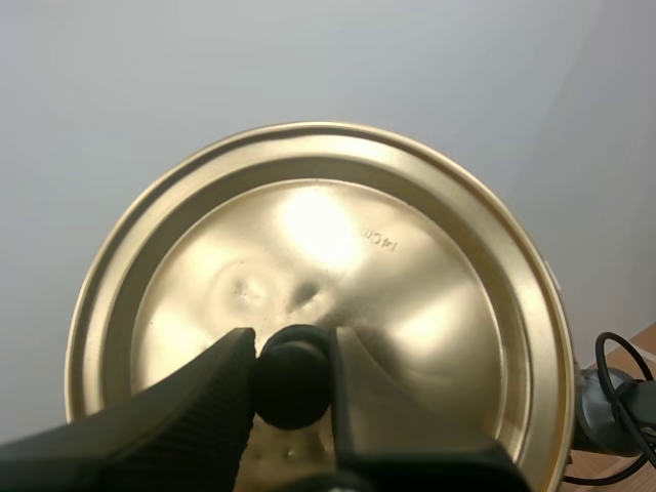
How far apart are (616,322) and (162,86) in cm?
74.3

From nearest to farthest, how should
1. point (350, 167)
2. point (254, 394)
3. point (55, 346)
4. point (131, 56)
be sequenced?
point (254, 394), point (350, 167), point (131, 56), point (55, 346)

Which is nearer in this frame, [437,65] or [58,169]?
[58,169]

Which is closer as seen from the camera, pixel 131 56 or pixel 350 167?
pixel 350 167

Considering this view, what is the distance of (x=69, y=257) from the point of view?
0.420 meters

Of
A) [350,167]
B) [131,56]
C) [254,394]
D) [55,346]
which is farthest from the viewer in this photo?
[55,346]

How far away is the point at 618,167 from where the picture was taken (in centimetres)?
57.1

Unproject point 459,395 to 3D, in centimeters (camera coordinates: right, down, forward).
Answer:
(4.1, 5.0, 13.2)

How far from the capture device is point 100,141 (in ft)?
1.332

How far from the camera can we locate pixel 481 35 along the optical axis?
1.553 feet

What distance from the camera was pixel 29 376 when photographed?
1.398 feet

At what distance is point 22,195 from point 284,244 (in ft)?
1.283

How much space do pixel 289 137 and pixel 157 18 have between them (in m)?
0.350

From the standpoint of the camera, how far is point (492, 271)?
13.3 centimetres

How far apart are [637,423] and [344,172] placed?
347 mm

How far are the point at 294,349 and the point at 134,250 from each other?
74 mm

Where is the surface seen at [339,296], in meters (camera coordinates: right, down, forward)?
(0.002, 0.019, 0.145)

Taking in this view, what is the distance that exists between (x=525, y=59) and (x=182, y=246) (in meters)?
0.508

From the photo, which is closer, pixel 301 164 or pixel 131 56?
pixel 301 164

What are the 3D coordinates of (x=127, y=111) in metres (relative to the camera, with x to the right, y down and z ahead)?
(-0.213, -0.137, 0.405)

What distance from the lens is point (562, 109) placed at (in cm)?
52.4

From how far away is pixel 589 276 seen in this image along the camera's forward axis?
0.608 meters

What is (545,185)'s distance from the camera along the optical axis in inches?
21.44
